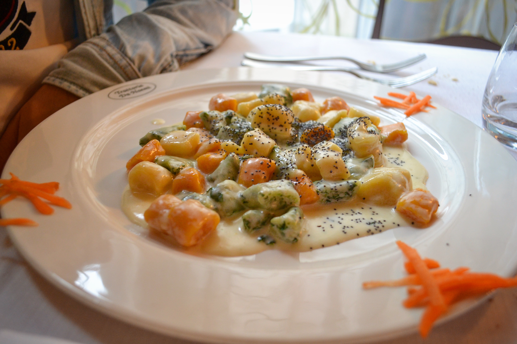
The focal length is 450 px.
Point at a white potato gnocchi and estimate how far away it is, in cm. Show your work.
Location: (384, 186)
Edge pixels: (357, 193), (410, 178)
Size in pixels = √((410 - 357)² + (193 - 178)²) = 55 px
Physical size ≈ 3.2 cm
Depth = focal length · physical size / size in pixels = 450 · 3.2 / 55 = 26.2 cm
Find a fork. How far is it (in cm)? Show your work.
Location: (384, 82)
Edge pixels: (243, 62), (434, 74)
Size in pixels = √((434 - 243)² + (74 - 62)²) = 191 px
Physical size ≈ 17.8 cm
Depth = focal length · physical size / size in pixels = 450 · 17.8 / 191 = 41.9 cm
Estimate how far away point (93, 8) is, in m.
0.41
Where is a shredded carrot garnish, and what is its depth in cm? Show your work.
Location: (404, 280)
Edge pixels: (362, 286), (450, 271)
Size in pixels = √((450 - 362)² + (286 - 271)²) = 89 px
Physical size ≈ 3.9 cm
Depth = focal length · physical size / size in pixels = 450 · 3.9 / 89 = 19.7 cm
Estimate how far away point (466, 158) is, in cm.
29.3
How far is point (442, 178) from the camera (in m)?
0.29
